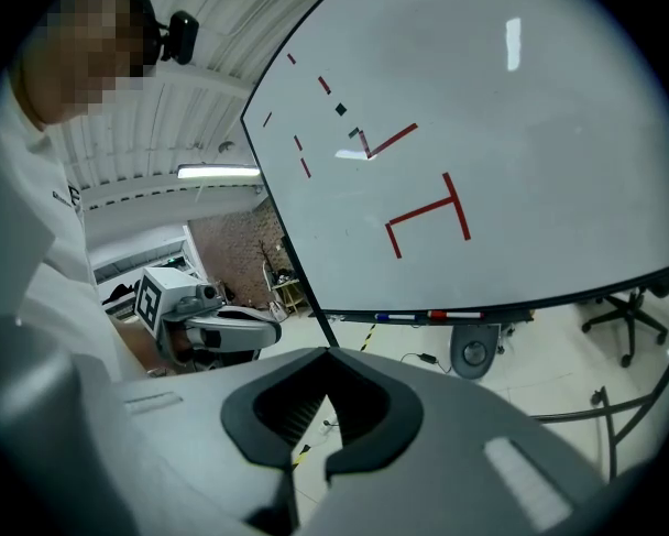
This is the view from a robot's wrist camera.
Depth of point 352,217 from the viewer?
From the viewpoint of this photo, point 352,217 is 38.7 cm away.

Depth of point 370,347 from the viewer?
From the viewpoint of this photo, point 370,347 is 159.6 cm away.

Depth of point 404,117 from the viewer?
From the viewpoint of this photo, point 404,117 is 22.5 cm away.

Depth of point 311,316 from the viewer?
From the viewpoint of this photo, point 311,316 is 277.8 cm away.

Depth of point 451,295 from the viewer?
From the viewpoint of this photo, point 451,295 is 30.3 cm away.

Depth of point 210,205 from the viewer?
From the viewpoint of this photo, point 210,205 is 243.6 cm away.

